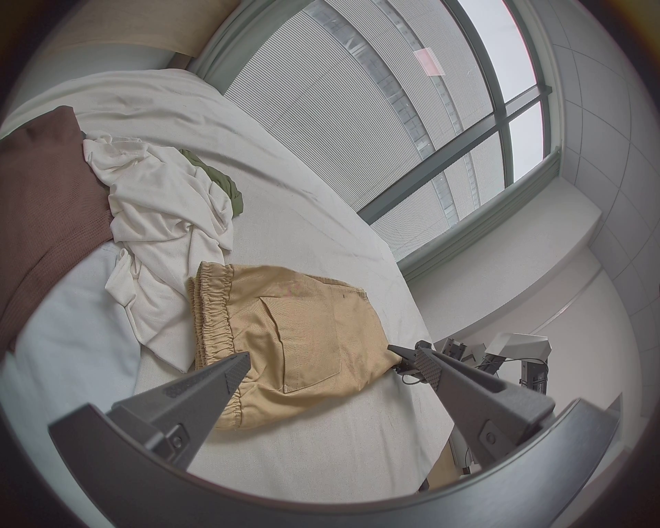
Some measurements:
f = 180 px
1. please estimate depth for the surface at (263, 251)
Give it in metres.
Around 0.313 m.
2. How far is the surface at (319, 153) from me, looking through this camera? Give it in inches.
About 42.2 in.
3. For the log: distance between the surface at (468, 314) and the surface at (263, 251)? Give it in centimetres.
About 204.9 cm.
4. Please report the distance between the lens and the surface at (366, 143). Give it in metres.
The depth is 1.069 m.
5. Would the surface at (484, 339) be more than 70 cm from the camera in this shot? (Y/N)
Y.
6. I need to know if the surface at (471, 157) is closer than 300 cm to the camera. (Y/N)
Y.
